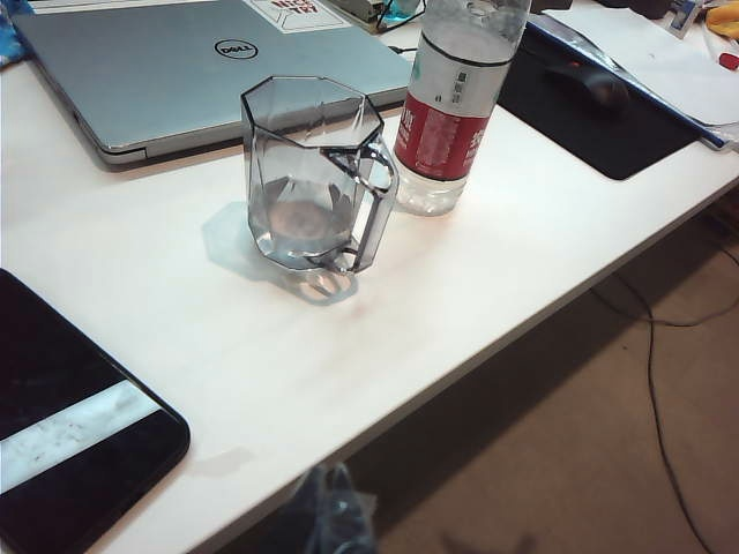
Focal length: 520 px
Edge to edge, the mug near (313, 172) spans 9.0 centimetres.
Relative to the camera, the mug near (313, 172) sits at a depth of 28.4 centimetres.
